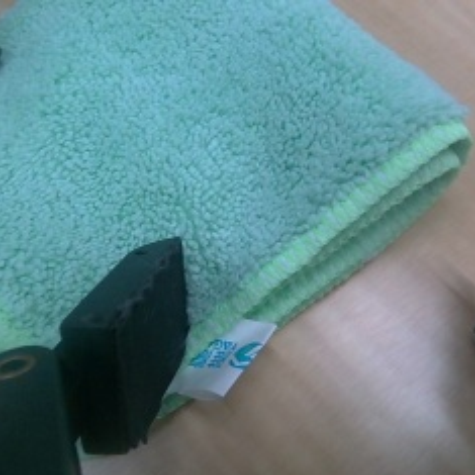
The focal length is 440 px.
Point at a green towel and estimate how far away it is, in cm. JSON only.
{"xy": [221, 124], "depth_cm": 10.0}
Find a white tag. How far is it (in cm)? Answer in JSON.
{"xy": [203, 381], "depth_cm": 8.2}
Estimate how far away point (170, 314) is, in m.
0.081
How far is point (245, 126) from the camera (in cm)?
9.8
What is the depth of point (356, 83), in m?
0.093
